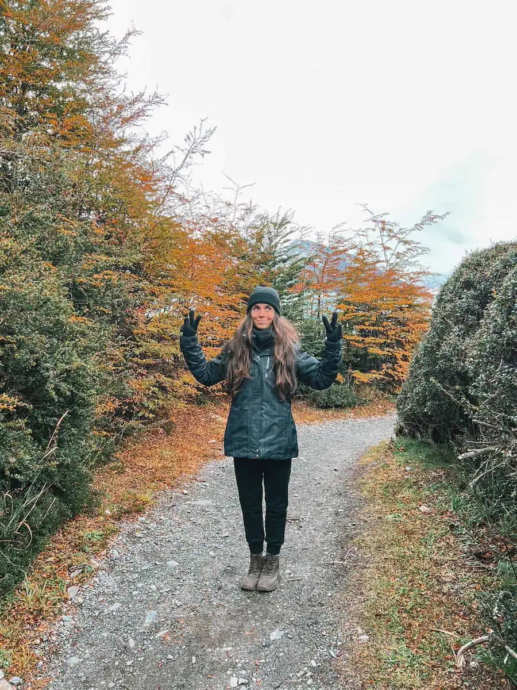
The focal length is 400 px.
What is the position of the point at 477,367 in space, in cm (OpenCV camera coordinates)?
(191, 19, 346)

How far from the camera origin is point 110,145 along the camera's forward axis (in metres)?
6.21

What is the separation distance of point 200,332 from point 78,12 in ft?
17.8

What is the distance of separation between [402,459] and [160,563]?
10.6ft

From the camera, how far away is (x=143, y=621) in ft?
9.00

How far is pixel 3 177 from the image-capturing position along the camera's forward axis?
174 inches

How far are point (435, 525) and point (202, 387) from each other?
6557 millimetres

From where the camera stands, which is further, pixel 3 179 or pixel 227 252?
pixel 227 252

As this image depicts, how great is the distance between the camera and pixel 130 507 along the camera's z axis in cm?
428

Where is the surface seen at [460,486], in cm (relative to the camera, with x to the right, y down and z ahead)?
(196, 137, 384)

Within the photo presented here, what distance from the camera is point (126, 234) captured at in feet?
19.9

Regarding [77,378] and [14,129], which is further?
[14,129]

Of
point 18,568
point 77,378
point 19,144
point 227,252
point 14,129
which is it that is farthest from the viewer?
point 227,252

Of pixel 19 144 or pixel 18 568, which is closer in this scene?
pixel 18 568

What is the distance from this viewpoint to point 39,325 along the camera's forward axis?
3451mm

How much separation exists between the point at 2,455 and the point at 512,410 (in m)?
3.66

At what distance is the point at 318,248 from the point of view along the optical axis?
1230cm

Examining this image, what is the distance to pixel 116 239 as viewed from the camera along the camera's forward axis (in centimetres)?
597

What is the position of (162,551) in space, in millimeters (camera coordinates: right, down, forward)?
(-889, 1908, 3662)

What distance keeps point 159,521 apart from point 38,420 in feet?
5.64

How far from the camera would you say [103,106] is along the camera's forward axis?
6.73 metres

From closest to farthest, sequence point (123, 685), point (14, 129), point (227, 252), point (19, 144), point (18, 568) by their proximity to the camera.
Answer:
1. point (123, 685)
2. point (18, 568)
3. point (19, 144)
4. point (14, 129)
5. point (227, 252)

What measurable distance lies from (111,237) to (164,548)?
432cm
